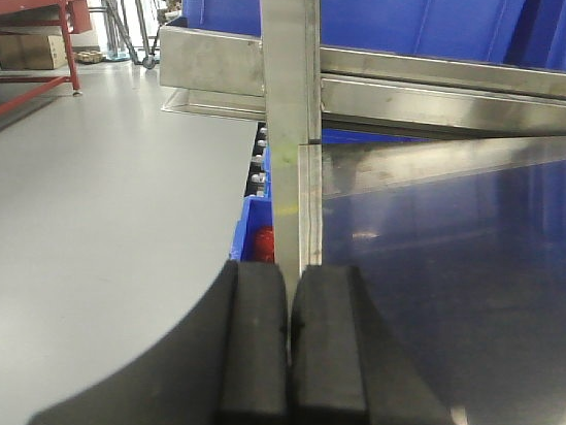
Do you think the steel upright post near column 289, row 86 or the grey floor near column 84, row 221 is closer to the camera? The steel upright post.
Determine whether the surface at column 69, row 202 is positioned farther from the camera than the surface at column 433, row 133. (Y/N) Y.
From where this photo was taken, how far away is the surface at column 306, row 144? 24in.
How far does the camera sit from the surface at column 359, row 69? 24in.
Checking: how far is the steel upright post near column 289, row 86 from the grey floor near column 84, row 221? 64in.
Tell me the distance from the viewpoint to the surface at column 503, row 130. 24in.
